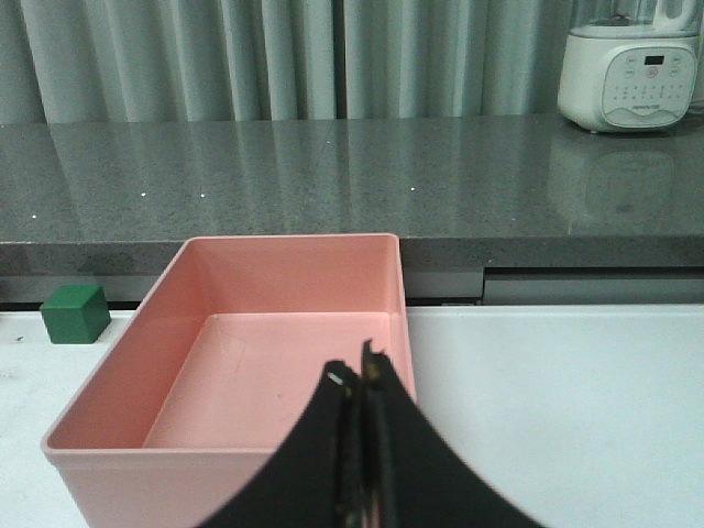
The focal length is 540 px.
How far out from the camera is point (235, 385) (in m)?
0.536

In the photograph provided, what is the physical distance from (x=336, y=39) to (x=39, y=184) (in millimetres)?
646

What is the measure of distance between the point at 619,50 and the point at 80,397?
3.054 ft

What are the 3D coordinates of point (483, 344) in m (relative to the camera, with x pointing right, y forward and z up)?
(0.146, 0.586, -0.101)

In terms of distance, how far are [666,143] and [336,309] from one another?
0.671 m

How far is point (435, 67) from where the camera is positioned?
3.882 feet

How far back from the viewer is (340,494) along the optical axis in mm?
69

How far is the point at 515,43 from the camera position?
1152 millimetres

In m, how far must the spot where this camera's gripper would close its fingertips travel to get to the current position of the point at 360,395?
0.021

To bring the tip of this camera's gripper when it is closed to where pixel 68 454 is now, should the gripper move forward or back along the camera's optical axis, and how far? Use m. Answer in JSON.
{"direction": "forward", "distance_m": 0.219}

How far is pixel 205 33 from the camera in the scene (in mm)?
1165

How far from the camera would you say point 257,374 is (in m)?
0.551

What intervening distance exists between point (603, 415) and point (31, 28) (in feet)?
4.201

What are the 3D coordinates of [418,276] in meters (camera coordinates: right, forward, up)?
(0.085, 0.654, -0.031)

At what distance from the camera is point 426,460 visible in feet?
0.248

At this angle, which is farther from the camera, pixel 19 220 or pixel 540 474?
pixel 19 220

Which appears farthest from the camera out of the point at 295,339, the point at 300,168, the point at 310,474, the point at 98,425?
the point at 300,168

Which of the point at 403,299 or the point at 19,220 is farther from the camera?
the point at 19,220

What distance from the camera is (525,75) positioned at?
3.793 ft

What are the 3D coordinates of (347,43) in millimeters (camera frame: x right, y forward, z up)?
(-3, 1147, 438)

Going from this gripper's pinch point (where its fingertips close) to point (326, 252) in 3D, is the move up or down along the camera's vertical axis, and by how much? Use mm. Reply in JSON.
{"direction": "up", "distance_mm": 31}

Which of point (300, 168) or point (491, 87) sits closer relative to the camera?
point (300, 168)

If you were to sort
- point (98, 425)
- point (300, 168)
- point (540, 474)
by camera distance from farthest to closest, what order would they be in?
point (300, 168) > point (540, 474) > point (98, 425)

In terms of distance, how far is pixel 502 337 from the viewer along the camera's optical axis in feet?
1.960

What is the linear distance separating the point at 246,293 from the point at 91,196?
314 millimetres

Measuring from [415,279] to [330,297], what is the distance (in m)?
0.105

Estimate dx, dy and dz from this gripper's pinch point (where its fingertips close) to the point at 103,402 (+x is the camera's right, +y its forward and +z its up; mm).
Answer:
(-188, 297, -82)
